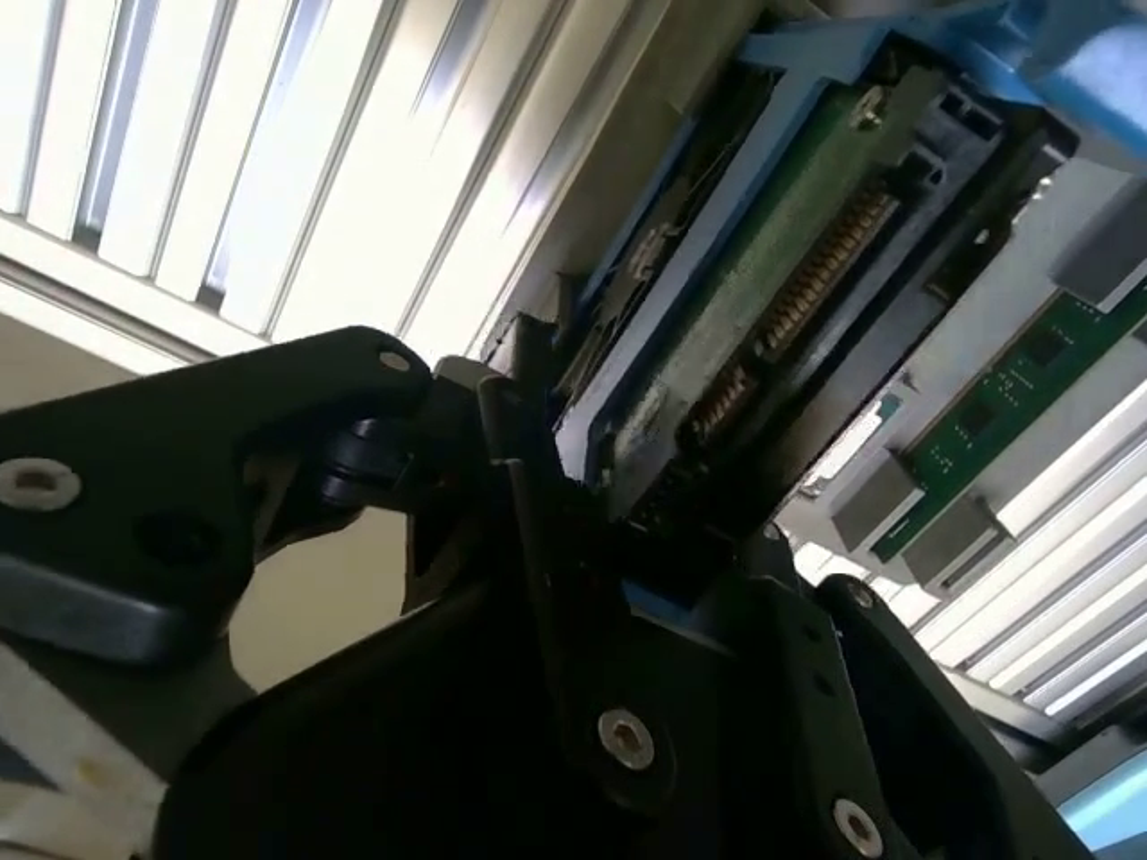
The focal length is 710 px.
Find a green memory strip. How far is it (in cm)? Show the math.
Location: (1069, 335)
Opposite edges: (977, 382), (1024, 431)
Apparent size = √((1024 - 977)² + (431 - 382)²) = 68 px
Physical size ≈ 2.2 cm
Depth = focal length · physical size / apparent size = 710 · 2.2 / 68 = 23.0 cm
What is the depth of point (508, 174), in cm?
21.6
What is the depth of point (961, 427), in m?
0.238
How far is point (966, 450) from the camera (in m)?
0.234
